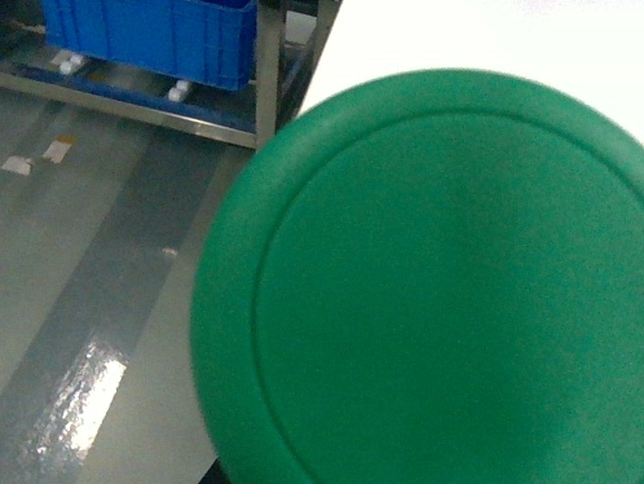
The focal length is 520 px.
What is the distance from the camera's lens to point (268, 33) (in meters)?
0.827

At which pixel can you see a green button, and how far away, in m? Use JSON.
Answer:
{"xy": [466, 320], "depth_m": 0.070}

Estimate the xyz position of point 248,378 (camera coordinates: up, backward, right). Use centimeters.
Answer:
(-1.8, -7.0, -1.0)

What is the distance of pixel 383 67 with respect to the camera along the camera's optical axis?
1.315ft

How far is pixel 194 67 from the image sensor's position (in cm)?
105.8

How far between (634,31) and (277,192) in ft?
1.766

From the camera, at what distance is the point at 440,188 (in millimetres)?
73

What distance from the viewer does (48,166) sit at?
4.103 feet

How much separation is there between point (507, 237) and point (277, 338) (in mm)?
35

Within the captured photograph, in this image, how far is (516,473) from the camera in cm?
6.7

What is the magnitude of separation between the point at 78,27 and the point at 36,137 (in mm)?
374

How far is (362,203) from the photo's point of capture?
0.073 metres

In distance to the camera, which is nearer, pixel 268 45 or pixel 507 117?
pixel 507 117

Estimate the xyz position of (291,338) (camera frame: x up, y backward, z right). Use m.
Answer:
(-0.013, -0.071, -0.004)

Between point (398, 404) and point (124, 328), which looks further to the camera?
point (124, 328)

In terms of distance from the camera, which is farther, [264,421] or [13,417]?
[13,417]

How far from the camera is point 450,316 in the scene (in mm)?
71
